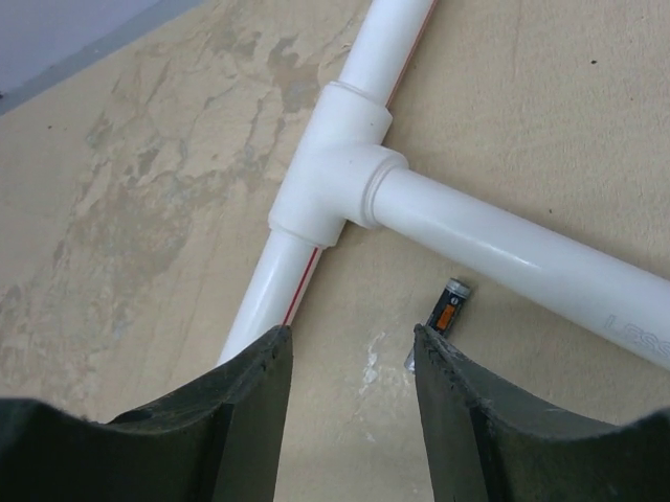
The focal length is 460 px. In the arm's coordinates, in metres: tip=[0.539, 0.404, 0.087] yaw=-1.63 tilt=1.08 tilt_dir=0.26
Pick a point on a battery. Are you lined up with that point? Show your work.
Battery: pixel (454, 295)
Going straight down, the gripper lands at: (420, 338)
Gap right in the picture: about 0.018 m
Gap up in the picture: about 0.017 m
Picture right, in the arm's axes = (cos(yaw), sin(yaw)) = (cos(-1.63), sin(-1.63)) = (-0.059, -0.998)
Picture up, in the arm's axes = (-sin(yaw), cos(yaw)) = (0.998, -0.059)
Move = gap right * picture right + gap up * picture up = 0.018 * (-0.059, -0.998) + 0.017 * (0.998, -0.059) = (0.016, -0.019) m
Target = tip + move = (0.539, 0.404) + (0.016, -0.019) = (0.555, 0.385) m
Length of the move = sqrt(0.016^2 + (-0.019)^2) = 0.025 m
Lined up (within 0.02 m)? 0.025 >= 0.02, so no
